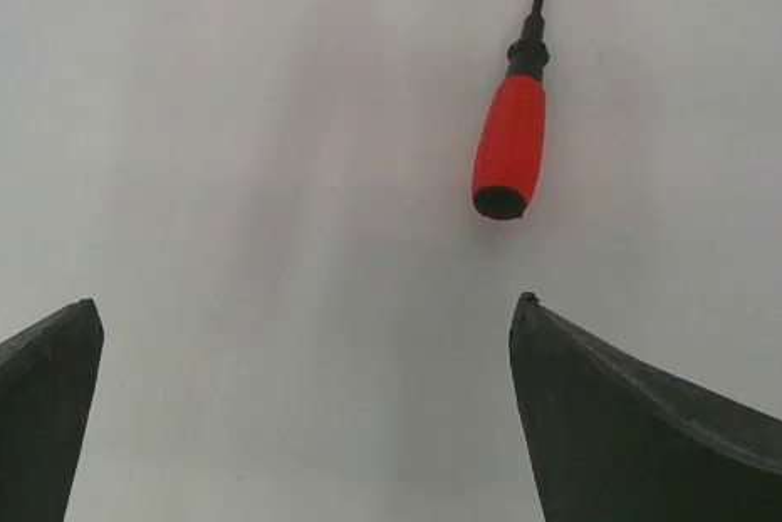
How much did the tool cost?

The photo can't tell me that.

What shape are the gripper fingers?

Tapered, narrowing toward the tips.

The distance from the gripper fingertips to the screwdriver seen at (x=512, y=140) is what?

Approx. 13.9 cm

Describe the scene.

A screwdriver with a red and black handle lies on a plain, pale grey surface, its shaft running out of view at the top. Two dark gripper fingers reach in from the lower left and lower right. Nothing is held between them.

